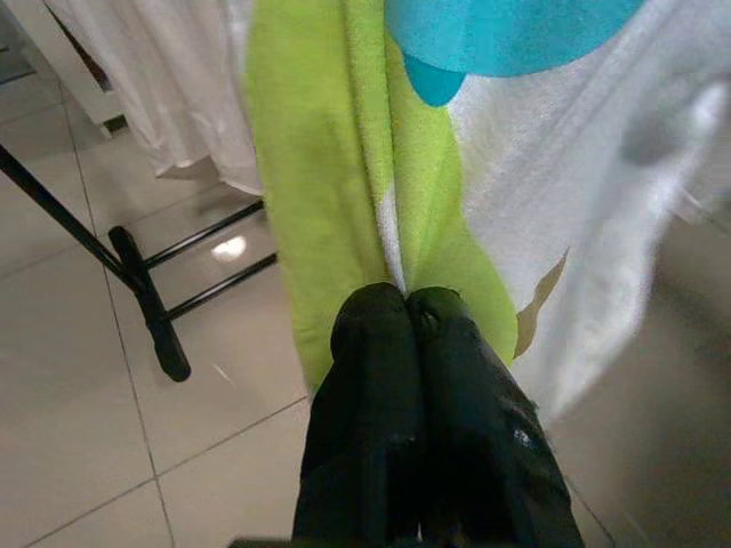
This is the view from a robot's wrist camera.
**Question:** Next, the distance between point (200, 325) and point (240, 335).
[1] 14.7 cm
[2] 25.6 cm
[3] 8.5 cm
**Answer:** [3]

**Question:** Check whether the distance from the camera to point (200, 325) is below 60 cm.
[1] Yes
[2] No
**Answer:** [2]

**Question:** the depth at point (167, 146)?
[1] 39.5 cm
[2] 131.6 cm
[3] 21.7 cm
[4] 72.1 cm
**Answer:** [4]

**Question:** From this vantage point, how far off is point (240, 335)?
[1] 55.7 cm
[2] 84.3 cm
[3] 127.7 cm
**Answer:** [2]

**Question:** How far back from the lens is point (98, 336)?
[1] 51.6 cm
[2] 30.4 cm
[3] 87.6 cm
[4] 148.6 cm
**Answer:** [3]

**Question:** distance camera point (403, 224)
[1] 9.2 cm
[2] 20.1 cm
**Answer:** [1]

